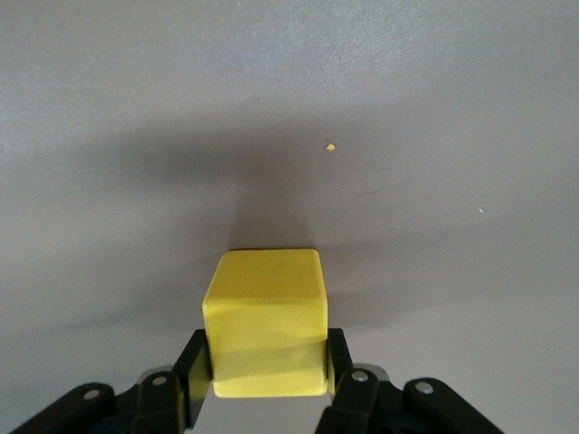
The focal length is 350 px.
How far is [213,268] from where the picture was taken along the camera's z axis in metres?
0.185

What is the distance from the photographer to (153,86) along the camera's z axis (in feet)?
0.509

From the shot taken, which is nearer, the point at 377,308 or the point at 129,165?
the point at 129,165

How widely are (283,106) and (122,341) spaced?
158mm

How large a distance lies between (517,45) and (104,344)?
25.8 cm

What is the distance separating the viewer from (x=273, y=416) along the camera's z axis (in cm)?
21.7

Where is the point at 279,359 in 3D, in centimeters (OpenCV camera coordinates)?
(-0.5, 5.7, 14.2)

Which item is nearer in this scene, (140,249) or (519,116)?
(519,116)

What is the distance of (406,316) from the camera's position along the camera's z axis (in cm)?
19.4

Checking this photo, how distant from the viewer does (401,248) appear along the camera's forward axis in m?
0.181

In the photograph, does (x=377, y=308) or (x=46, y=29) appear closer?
(x=46, y=29)

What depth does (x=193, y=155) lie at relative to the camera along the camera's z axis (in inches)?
6.51

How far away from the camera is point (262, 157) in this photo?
16.6 centimetres

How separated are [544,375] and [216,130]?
0.768ft

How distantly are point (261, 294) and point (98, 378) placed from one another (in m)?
0.141

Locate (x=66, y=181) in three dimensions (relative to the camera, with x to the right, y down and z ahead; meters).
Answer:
(-0.110, -0.018, 0.169)

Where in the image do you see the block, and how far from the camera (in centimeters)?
(266,323), 13.8 centimeters

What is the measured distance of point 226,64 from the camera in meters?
0.152
